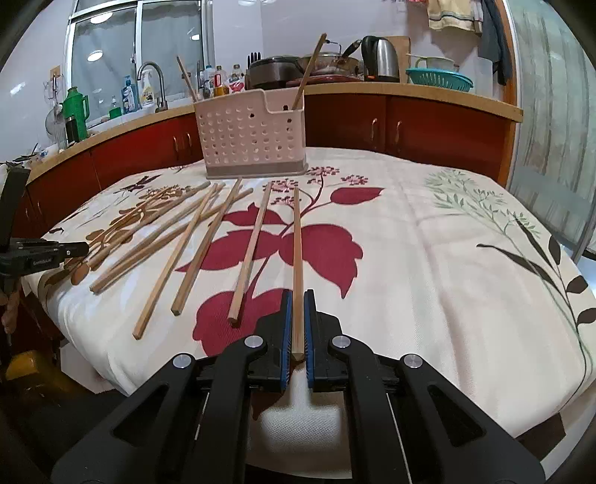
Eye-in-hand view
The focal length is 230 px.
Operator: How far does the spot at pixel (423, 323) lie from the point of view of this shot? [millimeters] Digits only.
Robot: 124
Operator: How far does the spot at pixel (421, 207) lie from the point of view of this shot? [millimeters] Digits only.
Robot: 253
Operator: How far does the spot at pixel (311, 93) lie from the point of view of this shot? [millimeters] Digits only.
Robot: 737
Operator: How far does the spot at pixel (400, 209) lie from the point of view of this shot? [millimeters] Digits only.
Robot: 249
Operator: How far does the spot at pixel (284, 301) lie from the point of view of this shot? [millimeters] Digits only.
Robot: 114
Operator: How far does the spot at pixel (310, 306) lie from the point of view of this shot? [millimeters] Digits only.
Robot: 106
